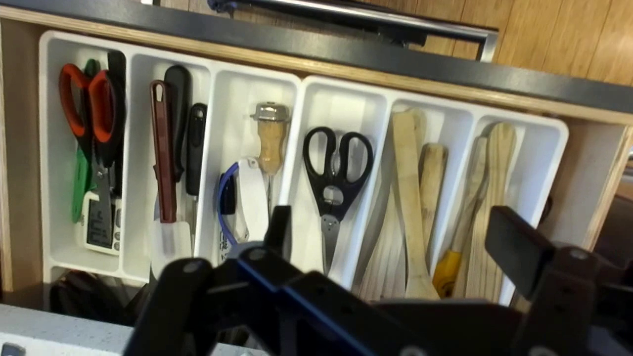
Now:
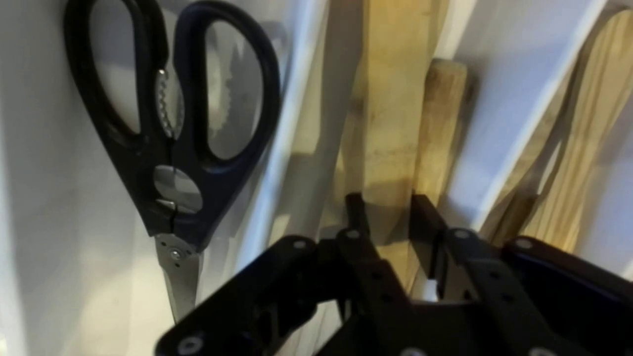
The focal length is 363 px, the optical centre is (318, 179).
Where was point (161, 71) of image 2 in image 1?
[333, 153]
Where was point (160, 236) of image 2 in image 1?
[324, 216]
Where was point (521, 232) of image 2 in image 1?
[476, 214]
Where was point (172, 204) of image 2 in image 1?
[330, 202]
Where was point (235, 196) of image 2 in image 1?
[356, 195]
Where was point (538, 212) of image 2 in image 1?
[482, 205]
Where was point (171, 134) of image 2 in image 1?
[334, 174]
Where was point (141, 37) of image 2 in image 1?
[329, 143]
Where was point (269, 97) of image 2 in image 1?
[369, 159]
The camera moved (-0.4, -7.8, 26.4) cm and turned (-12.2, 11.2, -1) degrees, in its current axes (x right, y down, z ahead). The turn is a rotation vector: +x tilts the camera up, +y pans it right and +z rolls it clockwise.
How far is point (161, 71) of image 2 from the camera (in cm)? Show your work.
Same point in image 1: (333, 153)
Lens distortion: small
With the camera's turn undone = (333, 153) rotated by (12.2, -11.2, 1) degrees = (262, 72)
Disparity in x = 262 - 161 = 101 px
Pixels from centre = 262 - 318 = -56 px
Depth = (focal length * move right - pixels from centre * move ahead) / disparity = (363 * (-0.4) - (-56) * 26.4) / 101 = (-145.2 - (-1478.4)) / 101 = 1333.2 / 101 = 13.2 cm
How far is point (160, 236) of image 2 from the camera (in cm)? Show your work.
Same point in image 1: (324, 216)
Lens distortion: small
With the camera's turn undone = (324, 216) rotated by (12.2, -11.2, 1) degrees = (252, 138)
Disparity in y = 138 - 236 = -98 px
Pixels from centre = 138 - 179 = -41 px
Depth = (focal length * move down - pixels from centre * move ahead) / disparity = (363 * (-7.8) - (-41) * 26.4) / (-98) = (-2831.4 - (-1082.4)) / (-98) = -1749 / (-98) = 17.8 cm
